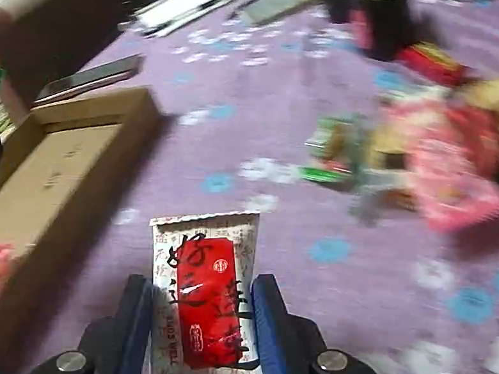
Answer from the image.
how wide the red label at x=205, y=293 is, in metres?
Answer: 0.019 metres
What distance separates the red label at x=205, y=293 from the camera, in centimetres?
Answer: 11.4 centimetres
